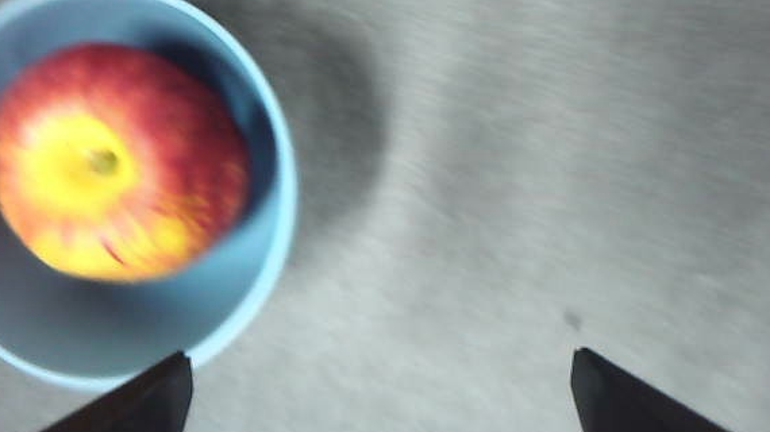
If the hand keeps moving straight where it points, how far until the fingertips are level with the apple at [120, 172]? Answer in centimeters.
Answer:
6.5
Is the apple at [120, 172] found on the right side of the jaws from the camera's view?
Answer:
nope
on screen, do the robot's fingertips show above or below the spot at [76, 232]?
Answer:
below
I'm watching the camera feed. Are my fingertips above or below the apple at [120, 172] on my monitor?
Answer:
below
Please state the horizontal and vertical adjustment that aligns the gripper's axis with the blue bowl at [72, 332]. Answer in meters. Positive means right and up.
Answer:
-0.104, -0.036
